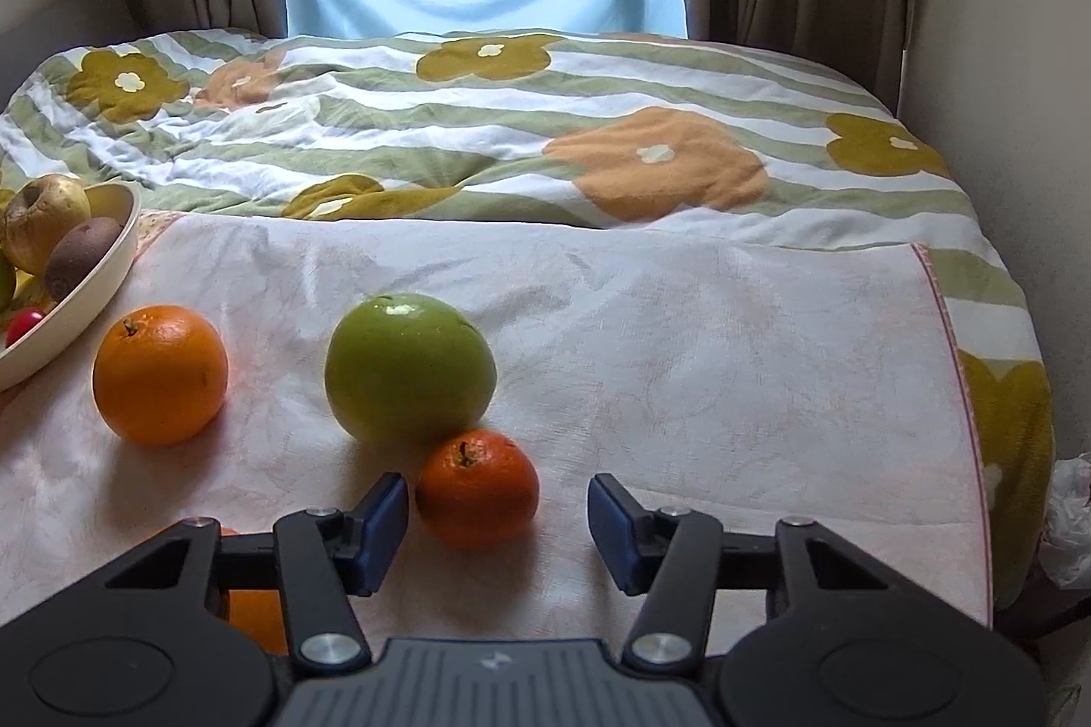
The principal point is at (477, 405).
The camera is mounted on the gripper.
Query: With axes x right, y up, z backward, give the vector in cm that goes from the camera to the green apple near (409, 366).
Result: (-2.5, -0.5, -16.6)
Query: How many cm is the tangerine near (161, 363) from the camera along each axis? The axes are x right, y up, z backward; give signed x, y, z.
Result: (-12.2, -0.4, -18.2)
